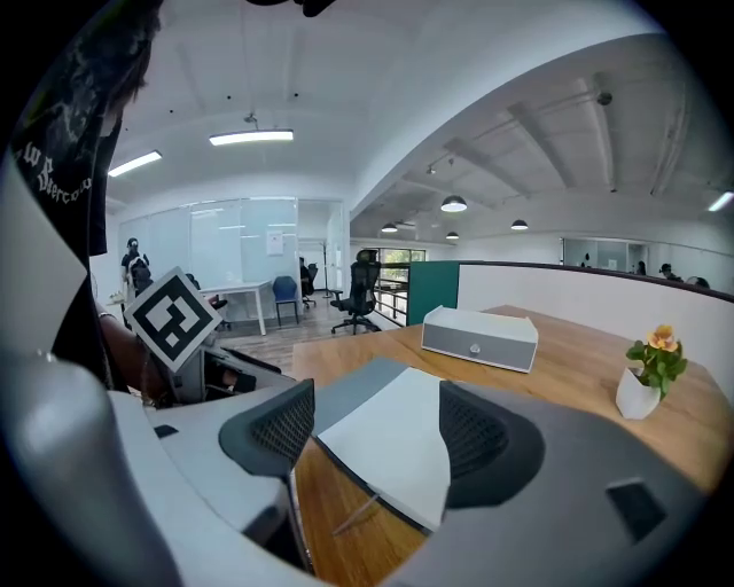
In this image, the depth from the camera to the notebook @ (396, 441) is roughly 16.7 cm.
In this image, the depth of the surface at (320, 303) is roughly 448.9 cm.
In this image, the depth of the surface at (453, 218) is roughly 532.1 cm.
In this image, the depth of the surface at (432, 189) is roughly 408.1 cm.
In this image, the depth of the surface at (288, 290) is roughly 309.6 cm.
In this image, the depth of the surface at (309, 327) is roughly 280.8 cm.
